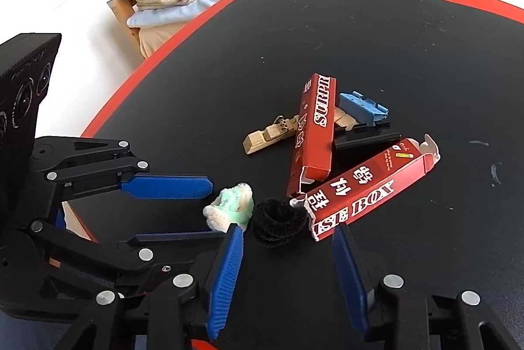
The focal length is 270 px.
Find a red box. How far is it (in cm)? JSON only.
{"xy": [342, 199], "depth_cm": 13.6}
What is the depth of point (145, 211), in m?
0.18
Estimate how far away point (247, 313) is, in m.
0.13
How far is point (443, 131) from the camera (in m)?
0.16
